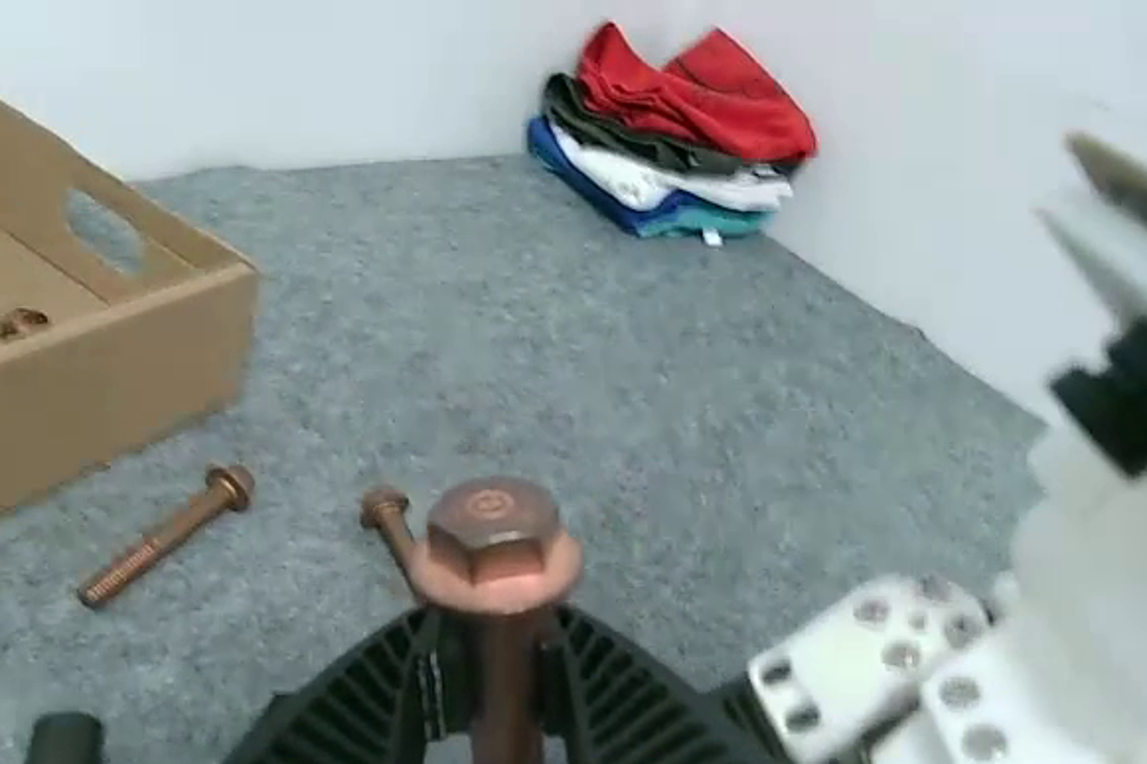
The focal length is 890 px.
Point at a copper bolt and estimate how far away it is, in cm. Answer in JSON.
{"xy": [229, 484], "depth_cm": 29.7}
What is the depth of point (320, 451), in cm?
33.5
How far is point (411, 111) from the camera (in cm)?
58.6
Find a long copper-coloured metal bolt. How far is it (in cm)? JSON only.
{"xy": [383, 508], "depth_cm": 31.1}
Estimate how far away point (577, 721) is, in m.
0.10
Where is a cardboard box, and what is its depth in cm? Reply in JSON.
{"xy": [139, 354], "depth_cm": 29.8}
